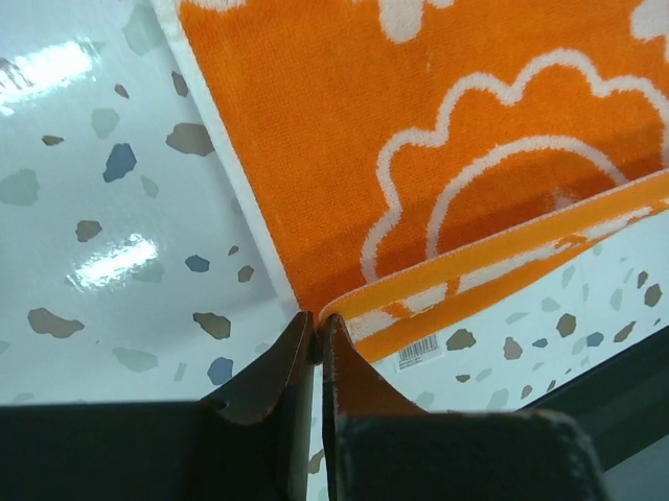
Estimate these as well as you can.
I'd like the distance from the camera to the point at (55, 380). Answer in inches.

about 6.8 in

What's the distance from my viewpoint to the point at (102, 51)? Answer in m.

about 0.136 m

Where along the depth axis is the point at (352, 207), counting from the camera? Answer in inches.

about 6.7 in

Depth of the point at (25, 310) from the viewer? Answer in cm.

about 15.9 cm

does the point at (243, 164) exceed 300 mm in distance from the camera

no

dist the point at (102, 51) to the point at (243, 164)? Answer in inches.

about 2.3 in

